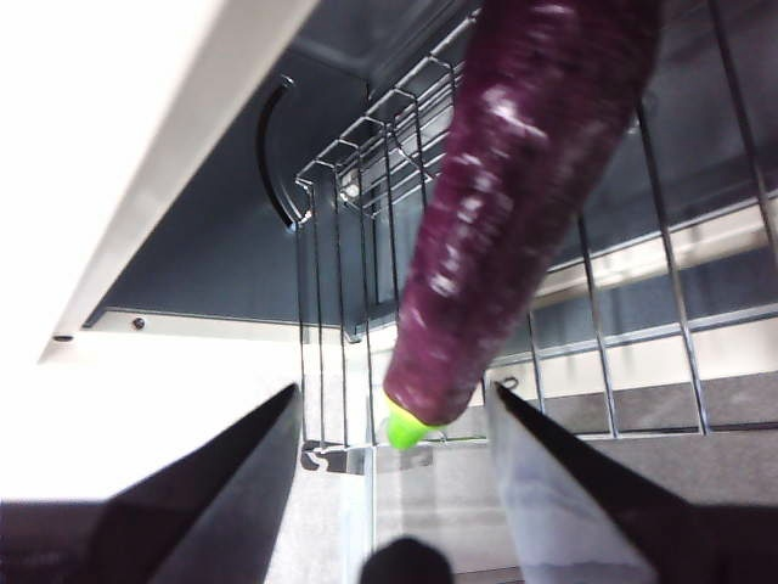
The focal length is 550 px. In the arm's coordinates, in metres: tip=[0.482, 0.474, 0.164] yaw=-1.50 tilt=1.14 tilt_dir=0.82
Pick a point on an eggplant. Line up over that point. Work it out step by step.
Eggplant: pixel (523, 207)
Spot straight below the gripper: (687, 433)
Gap right in the image: about 0.029 m, after correcting for the viewing angle (in raw pixels, the point is left of the landing spot)
Gap up in the image: about 0.045 m
Image right, in the arm's axes = (cos(yaw), sin(yaw)) = (cos(-1.50), sin(-1.50)) = (0.071, -0.997)
Image up, in the arm's axes = (-sin(yaw), cos(yaw)) = (0.997, 0.071)
Move = gap right * image right + gap up * image up = 0.029 * (0.071, -0.997) + 0.045 * (0.997, 0.071) = (0.047, -0.026) m
Goal = tip + move = (0.482, 0.474) + (0.047, -0.026) = (0.529, 0.448) m
Distance to move = sqrt(0.047^2 + (-0.026)^2) = 0.054 m
Lined up before the move (within 0.02 m)? 0.054 >= 0.02, so no
